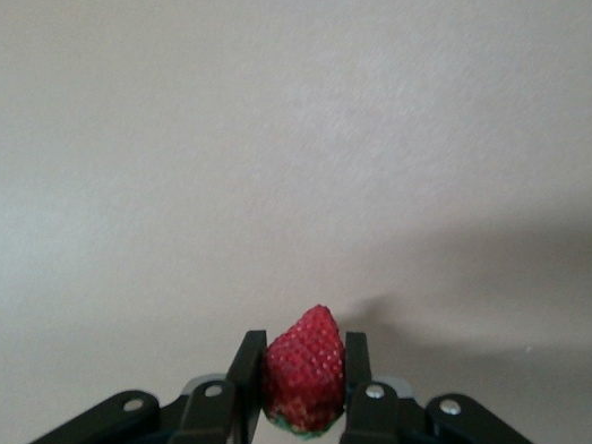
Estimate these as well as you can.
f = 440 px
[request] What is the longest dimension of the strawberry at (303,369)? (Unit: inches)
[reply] 1.4 inches.
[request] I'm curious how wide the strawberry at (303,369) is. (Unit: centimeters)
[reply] 2.5 centimeters.
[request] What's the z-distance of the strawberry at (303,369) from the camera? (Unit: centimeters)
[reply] 12.6 centimeters.
